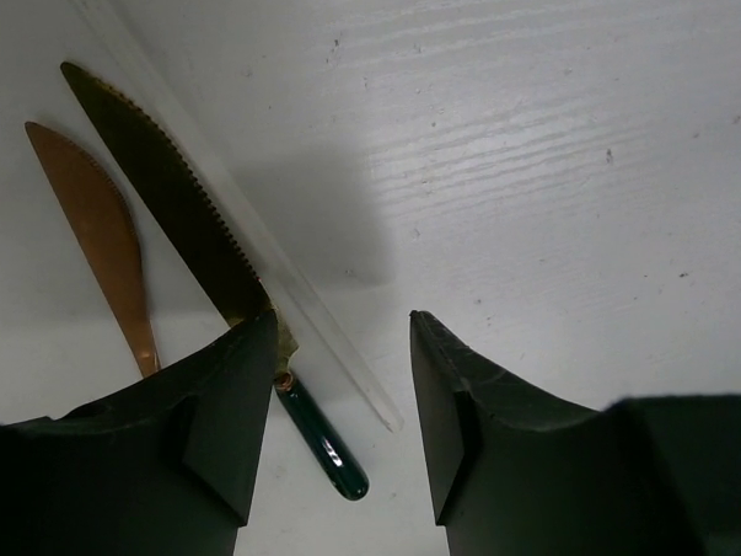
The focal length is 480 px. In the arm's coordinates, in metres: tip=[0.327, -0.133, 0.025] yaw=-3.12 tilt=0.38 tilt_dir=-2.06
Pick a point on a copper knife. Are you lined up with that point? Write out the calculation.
Copper knife: pixel (91, 242)
Spot straight below the gripper: (334, 298)
Gap right in the picture: about -0.066 m
Gap up in the picture: about 0.030 m
Picture right, in the arm's axes = (cos(yaw), sin(yaw)) = (cos(-3.12), sin(-3.12)) = (-1.000, -0.022)
Picture up, in the arm's axes = (-sin(yaw), cos(yaw)) = (0.022, -1.000)
Move = gap right * picture right + gap up * picture up = -0.066 * (-1.000, -0.022) + 0.030 * (0.022, -1.000) = (0.067, -0.029) m
New position = tip + move = (0.327, -0.133) + (0.067, -0.029) = (0.394, -0.162) m
Length of the move = sqrt(0.067^2 + (-0.029)^2) = 0.073 m
Lined up (within 0.02 m)? 0.073 >= 0.02, so no
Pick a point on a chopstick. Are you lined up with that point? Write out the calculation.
Chopstick: pixel (305, 300)
Spot straight below the gripper: (334, 298)
Gap right in the picture: about -0.009 m
Gap up in the picture: about 0.000 m
Picture right, in the arm's axes = (cos(yaw), sin(yaw)) = (cos(-3.12), sin(-3.12)) = (-1.000, -0.022)
Picture up, in the arm's axes = (-sin(yaw), cos(yaw)) = (0.022, -1.000)
Move = gap right * picture right + gap up * picture up = -0.009 * (-1.000, -0.022) + 0.000 * (0.022, -1.000) = (0.009, 0.000) m
New position = tip + move = (0.327, -0.133) + (0.009, 0.000) = (0.336, -0.133) m
Length of the move = sqrt(0.009^2 + 0.000^2) = 0.009 m
Lined up (within 0.02 m)? 0.009 < 0.02, so yes
